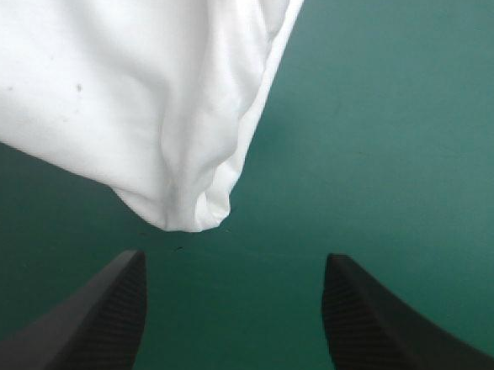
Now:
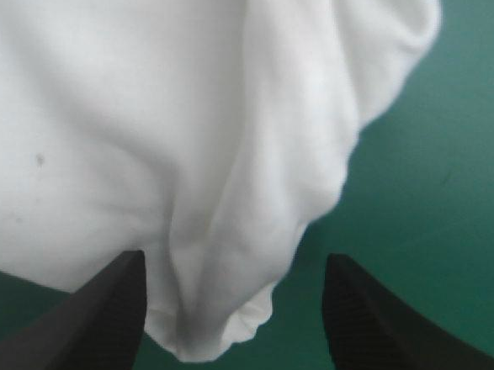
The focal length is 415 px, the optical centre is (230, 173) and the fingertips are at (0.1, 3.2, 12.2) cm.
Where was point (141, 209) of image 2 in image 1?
[144, 122]
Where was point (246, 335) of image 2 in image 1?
[212, 220]
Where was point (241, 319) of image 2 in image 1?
[208, 203]
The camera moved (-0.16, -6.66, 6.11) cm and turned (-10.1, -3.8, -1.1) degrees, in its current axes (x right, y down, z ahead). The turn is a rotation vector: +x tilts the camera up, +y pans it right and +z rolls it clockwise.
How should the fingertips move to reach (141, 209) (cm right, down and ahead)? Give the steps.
In image 1: (144, 122)
Lens distortion: small
Without the rotation = (144, 122) rotated by (10.1, 3.8, 1.1) degrees = (171, 45)
Shift in y = 45 - 209 = -164 px
Pixels from centre = 45 - 173 = -128 px
Depth = (focal length * move down - pixels from centre * move ahead) / shift = (415 * (-6.66) - (-128) * 6.11) / (-164) = (-2763.9 - (-782.08)) / (-164) = -1981.82 / (-164) = 12.1 cm
Right of the camera = (x - centre x) * depth / focal length = (141 - 230) * 12.1 / 415 = -2.6 cm
Down from the camera = (y - centre y) * depth / focal length = (209 - 173) * 12.1 / 415 = 1.0 cm
From the fingertips = (right, down, depth) - fingertips = (-2.6, 1.0, 12.1) - (0.1, 3.2, 12.2) = (-2.7, -2.2, -0.1) cm
Between the fingers? no
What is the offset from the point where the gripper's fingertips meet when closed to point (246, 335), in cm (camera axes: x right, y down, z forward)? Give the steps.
In image 1: (212, 220)
Lens distortion: small
Without the rotation = (212, 220) rotated by (10.1, 3.8, 1.1) degrees = (239, 146)
Shift in y = 146 - 335 = -189 px
Pixels from centre = 146 - 173 = -27 px
Depth = (focal length * move down - pixels from centre * move ahead) / shift = (415 * (-6.66) - (-27) * 6.11) / (-189) = (-2763.9 - (-164.97)) / (-189) = -2598.93 / (-189) = 13.8 cm
Right of the camera = (x - centre x) * depth / focal length = (246 - 230) * 13.8 / 415 = 0.5 cm
Down from the camera = (y - centre y) * depth / focal length = (335 - 173) * 13.8 / 415 = 5.4 cm
From the fingertips = (right, down, depth) - fingertips = (0.5, 5.4, 13.8) - (0.1, 3.2, 12.2) = (0.4, 2.2, 1.6) cm
Between the fingers? no
